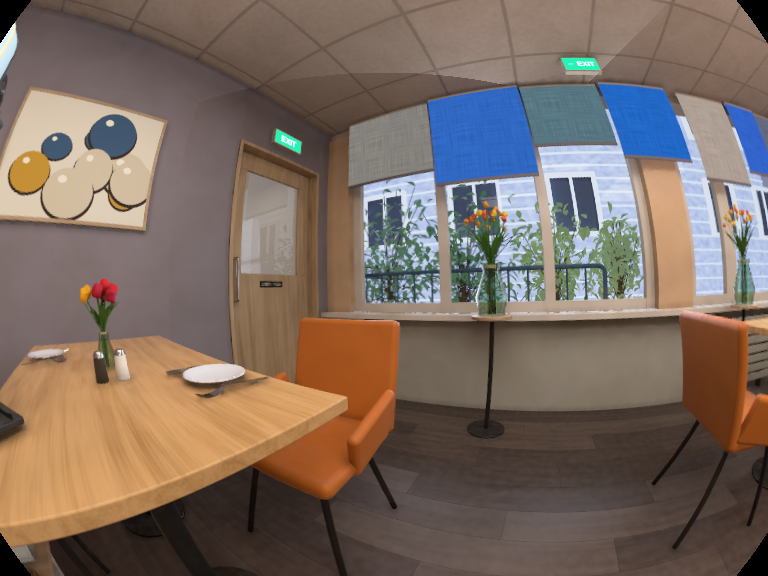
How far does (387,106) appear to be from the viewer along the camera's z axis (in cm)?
209.6

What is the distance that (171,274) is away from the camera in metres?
1.239

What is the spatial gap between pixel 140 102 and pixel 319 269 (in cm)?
200.9

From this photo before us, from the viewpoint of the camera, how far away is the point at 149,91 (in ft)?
2.973

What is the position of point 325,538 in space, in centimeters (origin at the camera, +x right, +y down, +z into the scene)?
(-22.5, 96.3, 72.6)

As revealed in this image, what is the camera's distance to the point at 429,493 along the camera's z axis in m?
1.014

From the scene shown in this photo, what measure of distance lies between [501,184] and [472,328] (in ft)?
14.297

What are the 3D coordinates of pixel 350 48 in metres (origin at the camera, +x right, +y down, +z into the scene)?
(-0.228, -1.632, 1.358)

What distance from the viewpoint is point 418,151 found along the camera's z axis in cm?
205.1

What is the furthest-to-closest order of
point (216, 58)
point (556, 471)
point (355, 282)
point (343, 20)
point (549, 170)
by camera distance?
1. point (549, 170)
2. point (355, 282)
3. point (216, 58)
4. point (343, 20)
5. point (556, 471)

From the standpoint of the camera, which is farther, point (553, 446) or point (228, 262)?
point (228, 262)

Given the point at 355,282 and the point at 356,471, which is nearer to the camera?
the point at 356,471

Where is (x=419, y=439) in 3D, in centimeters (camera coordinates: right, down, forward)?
(22.5, 95.9, 154.6)

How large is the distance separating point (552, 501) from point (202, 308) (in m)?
2.123

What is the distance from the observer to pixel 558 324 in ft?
5.494

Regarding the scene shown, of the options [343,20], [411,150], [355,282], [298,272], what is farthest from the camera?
[355,282]

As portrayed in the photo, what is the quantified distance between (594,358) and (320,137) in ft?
10.172

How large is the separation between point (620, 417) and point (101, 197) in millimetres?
3432

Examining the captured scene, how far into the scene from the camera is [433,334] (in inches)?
83.29

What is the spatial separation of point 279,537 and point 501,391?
175.3cm

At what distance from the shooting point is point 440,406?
6.708 feet

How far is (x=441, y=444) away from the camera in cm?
146.3
